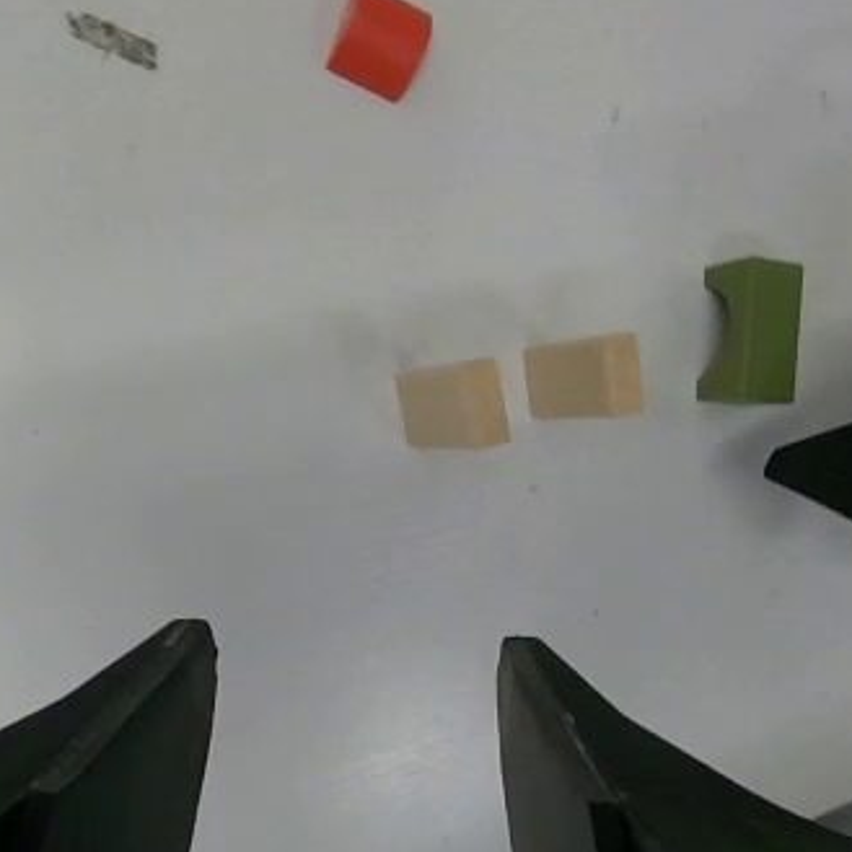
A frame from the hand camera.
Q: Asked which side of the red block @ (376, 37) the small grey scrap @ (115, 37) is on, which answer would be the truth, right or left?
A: left
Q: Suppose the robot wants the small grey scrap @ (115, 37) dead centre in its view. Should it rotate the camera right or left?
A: left
